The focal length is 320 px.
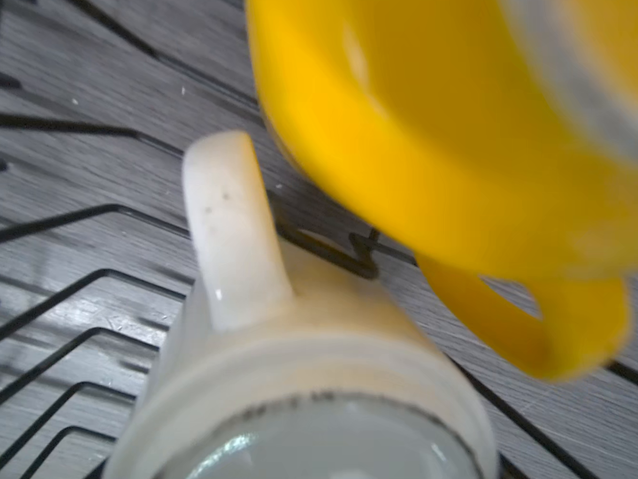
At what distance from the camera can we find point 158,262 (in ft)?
0.49

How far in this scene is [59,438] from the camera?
6.42 inches

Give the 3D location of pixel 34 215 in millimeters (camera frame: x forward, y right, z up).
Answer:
(137, -125, 10)

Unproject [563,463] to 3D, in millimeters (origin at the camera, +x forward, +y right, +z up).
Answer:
(209, 160, -138)

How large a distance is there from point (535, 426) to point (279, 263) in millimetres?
224

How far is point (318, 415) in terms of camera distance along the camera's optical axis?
50 millimetres

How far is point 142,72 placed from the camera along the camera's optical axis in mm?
131

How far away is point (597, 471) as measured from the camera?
214 mm

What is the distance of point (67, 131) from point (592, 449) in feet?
1.11

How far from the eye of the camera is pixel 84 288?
0.15 metres

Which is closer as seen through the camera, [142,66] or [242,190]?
[242,190]

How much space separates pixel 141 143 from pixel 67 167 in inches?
1.29

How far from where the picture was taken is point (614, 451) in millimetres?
212

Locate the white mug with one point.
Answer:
[295,443]

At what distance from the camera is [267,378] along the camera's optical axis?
51 mm

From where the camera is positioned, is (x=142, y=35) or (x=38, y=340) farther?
(x=38, y=340)

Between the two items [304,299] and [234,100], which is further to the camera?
[234,100]

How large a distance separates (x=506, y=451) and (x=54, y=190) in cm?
18.5
